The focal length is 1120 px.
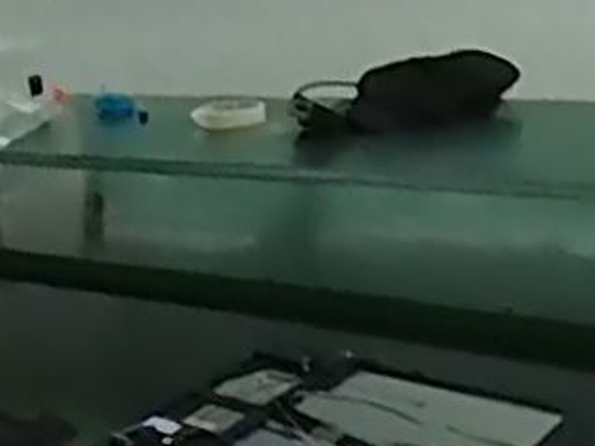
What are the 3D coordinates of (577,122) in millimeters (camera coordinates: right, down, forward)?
(356, -127, 1475)

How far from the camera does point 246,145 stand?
1.51m

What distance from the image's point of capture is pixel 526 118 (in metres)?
1.46

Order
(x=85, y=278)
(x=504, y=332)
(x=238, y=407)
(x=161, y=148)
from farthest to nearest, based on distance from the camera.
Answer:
(x=161, y=148) > (x=504, y=332) > (x=85, y=278) > (x=238, y=407)

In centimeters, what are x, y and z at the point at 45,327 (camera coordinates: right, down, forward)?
(-43.1, 17.8, 189.1)

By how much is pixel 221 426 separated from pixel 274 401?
0.04m

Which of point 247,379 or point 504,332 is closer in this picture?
point 247,379

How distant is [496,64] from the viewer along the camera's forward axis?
1422mm

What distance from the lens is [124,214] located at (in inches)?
75.46

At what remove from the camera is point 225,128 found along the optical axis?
1.46 meters

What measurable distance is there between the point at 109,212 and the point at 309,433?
1.36 metres

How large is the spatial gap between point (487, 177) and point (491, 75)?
0.473 feet

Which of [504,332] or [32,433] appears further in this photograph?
[504,332]

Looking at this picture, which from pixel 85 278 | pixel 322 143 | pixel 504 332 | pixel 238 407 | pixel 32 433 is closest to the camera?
pixel 32 433

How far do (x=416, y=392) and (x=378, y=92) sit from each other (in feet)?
2.60

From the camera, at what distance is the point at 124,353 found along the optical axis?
1988 millimetres

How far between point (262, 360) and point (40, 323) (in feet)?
4.13

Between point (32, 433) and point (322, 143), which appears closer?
point (32, 433)

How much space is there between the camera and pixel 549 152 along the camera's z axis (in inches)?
58.68

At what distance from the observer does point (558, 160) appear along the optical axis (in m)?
1.49

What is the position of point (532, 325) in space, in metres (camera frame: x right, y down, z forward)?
(0.205, 0.090, 0.997)

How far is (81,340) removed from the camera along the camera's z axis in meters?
1.94

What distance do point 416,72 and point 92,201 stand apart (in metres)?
0.71
